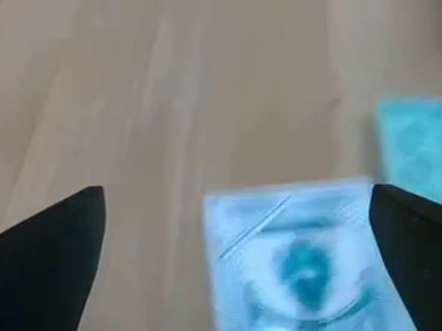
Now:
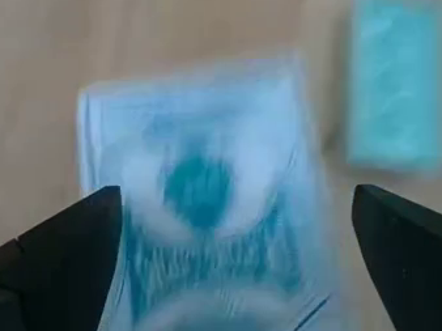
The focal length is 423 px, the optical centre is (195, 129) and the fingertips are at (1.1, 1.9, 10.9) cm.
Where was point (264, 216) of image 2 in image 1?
[357, 304]
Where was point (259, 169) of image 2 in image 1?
[351, 268]
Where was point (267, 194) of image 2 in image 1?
[358, 288]
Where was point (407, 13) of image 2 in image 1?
[422, 113]
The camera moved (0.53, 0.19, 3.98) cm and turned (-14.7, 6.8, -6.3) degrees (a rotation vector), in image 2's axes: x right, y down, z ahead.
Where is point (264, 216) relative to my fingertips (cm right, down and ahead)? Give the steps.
In image 1: (357, 304)
Lens distortion: too large to triangulate
Depth by eye ≈ 11.8 cm
Right of the camera = (x − centre x) × depth / focal length = (264 − 195) × 11.8 / 423 = 1.9 cm
Down from the camera = (y − centre y) × depth / focal length = (216 − 129) × 11.8 / 423 = 2.4 cm
Offset = (right, down, depth) − fingertips = (1.9, 2.4, 11.8) − (1.1, 1.9, 10.9) = (0.8, 0.5, 0.9) cm
Between the fingers? maybe
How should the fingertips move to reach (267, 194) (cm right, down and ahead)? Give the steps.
In image 1: (358, 288)
Lens distortion: too large to triangulate
Depth by eye ≈ 12.0 cm
Right of the camera = (x − centre x) × depth / focal length = (267 − 195) × 12.0 / 423 = 2.0 cm
Down from the camera = (y − centre y) × depth / focal length = (194 − 129) × 12.0 / 423 = 1.8 cm
Offset = (right, down, depth) − fingertips = (2.0, 1.8, 12.0) − (1.1, 1.9, 10.9) = (0.9, -0.1, 1.1) cm
Between the fingers? maybe
